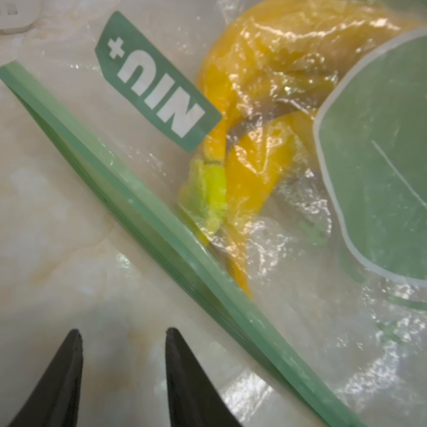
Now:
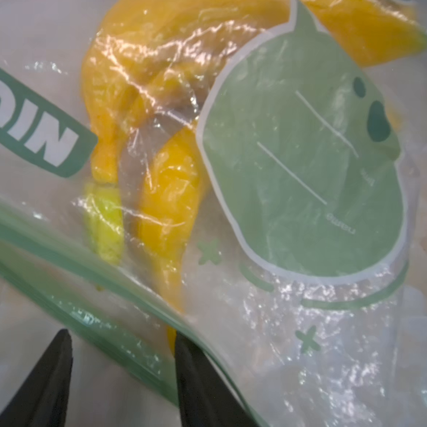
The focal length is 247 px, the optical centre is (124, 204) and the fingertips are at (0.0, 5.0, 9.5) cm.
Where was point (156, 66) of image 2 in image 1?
[290, 57]
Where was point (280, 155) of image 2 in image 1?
[393, 156]
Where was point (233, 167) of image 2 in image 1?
[344, 160]
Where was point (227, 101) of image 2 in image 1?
[352, 96]
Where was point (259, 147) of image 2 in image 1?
[373, 145]
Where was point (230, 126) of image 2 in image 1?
[350, 120]
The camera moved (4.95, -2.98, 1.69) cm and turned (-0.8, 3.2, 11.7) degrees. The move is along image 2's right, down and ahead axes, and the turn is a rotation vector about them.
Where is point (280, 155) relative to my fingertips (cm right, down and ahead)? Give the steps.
Match in image 1: (393, 156)
Lens distortion: small
Without the rotation = (393, 156) rotated by (0.8, -3.2, -11.7) degrees = (351, 106)
Parallax in x = 351 - 280 = 71 px
Pixels from centre = 351 - 124 = 227 px
Depth = (focal length * move right - pixels from centre * move ahead) / parallax = (247 * 4.95 - 227 * 1.69) / 71 = (1222.65 - 383.63) / 71 = 839.02 / 71 = 11.8 cm
Right of the camera = (x - centre x) * depth / focal length = (280 - 124) * 11.8 / 247 = 7.5 cm
Down from the camera = (y - centre y) * depth / focal length = (155 - 204) * 11.8 / 247 = -2.3 cm
Offset = (right, down, depth) - fingertips = (7.5, -2.3, 11.8) - (0.0, 5.0, 9.5) = (7.5, -7.3, 2.3) cm
Between the fingers? no
